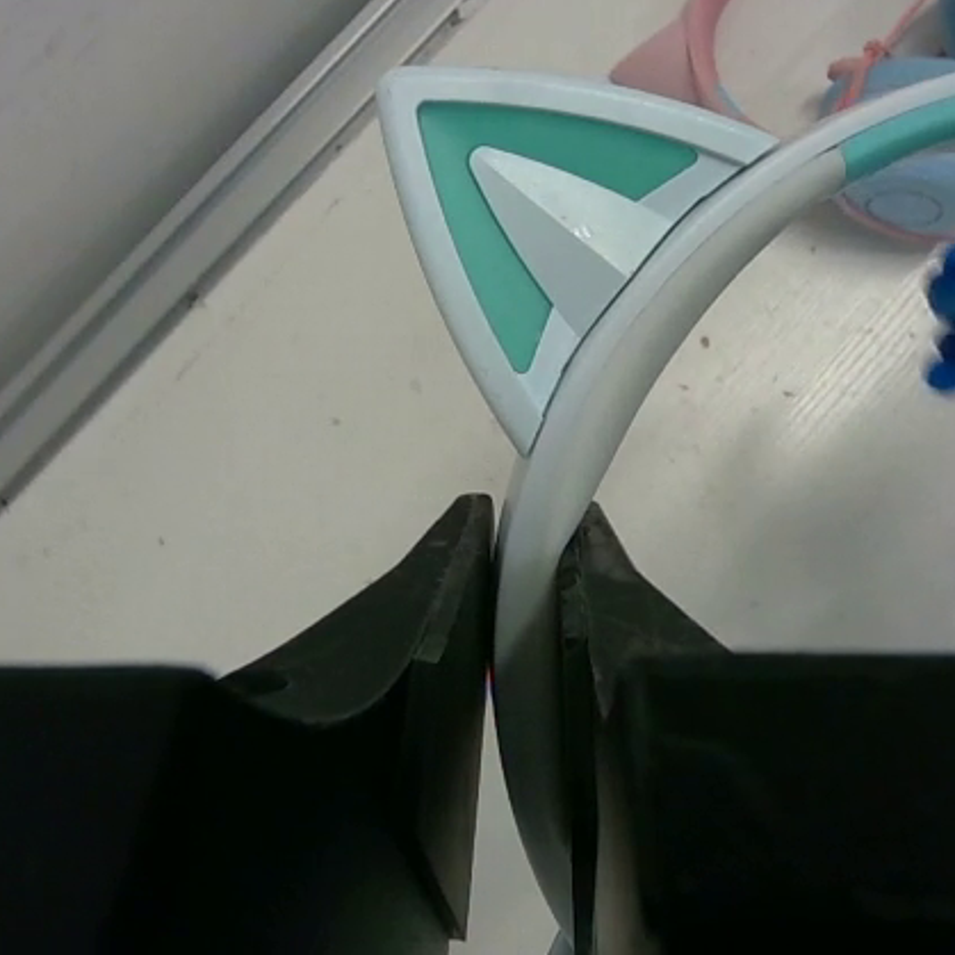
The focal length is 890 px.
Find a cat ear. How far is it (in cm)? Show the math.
Location: (541, 185)
Edges: (380, 82), (626, 279)
Size in the image = √((626 − 380)² + (279 − 82)²) = 315 px
True size ≈ 4.1 cm
Depth = focal length × true size / size in the image = 890 × 4.1 / 315 = 11.6 cm
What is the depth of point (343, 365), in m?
0.450
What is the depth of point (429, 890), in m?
0.082
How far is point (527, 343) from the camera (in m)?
0.117
